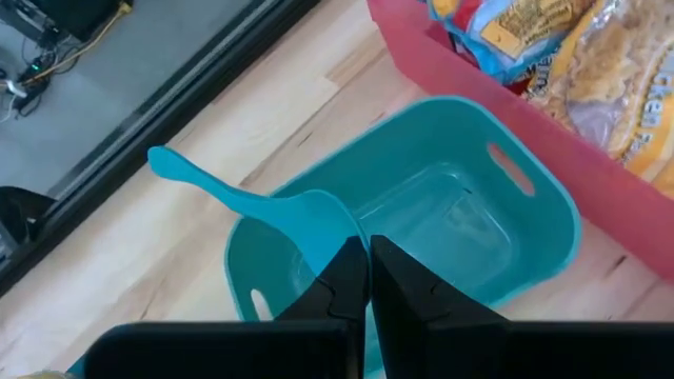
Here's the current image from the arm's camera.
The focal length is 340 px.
distance between the surface at column 152, row 236 and the surface at column 136, row 234: 2 centimeters
lens-to-surface at column 301, row 118 distance: 28 centimeters
measured depth of the surface at column 152, row 236: 28 centimeters
the surface at column 138, row 88 depth estimate: 183 centimeters
the surface at column 149, row 226 depth from viewpoint: 29 centimeters
camera-to-surface at column 136, row 234 distance: 29 centimeters
the surface at column 97, row 135 range from camera: 180 centimeters
